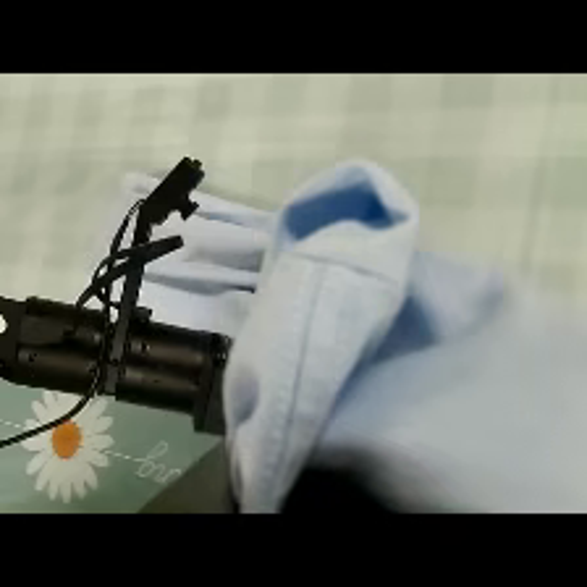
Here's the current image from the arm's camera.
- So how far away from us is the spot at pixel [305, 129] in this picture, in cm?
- Around 51.9 centimetres.
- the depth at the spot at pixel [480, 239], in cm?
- Its depth is about 44.0 centimetres.
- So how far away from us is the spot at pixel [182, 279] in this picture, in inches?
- 20.9 inches or so.
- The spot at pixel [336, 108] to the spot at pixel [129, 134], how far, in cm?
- The distance is about 22.4 centimetres.
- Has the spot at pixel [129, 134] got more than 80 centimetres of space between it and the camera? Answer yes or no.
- no
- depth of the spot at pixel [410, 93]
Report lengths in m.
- I'd estimate 0.478 metres.
